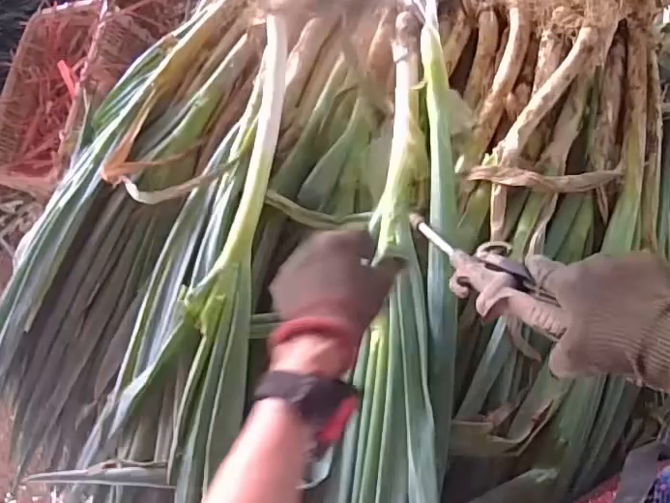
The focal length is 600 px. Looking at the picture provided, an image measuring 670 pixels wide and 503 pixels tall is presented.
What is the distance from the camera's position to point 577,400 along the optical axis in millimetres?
540

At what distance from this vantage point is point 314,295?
1.502 ft

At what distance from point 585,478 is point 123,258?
65.2cm

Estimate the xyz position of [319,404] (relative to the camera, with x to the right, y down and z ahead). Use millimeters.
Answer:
(-11, 115, 440)

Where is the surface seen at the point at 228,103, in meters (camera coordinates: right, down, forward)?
(-0.144, -0.205, 0.797)

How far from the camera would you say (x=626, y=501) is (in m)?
0.361

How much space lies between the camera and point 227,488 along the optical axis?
36.1 cm

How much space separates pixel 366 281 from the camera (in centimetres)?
46.1

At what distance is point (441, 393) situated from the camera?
1.727 feet

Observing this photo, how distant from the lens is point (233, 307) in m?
0.609

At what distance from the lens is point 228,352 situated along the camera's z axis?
0.598 metres

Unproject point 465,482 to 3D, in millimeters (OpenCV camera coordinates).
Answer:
(126, 218, 529)

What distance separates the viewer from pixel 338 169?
66.8 cm
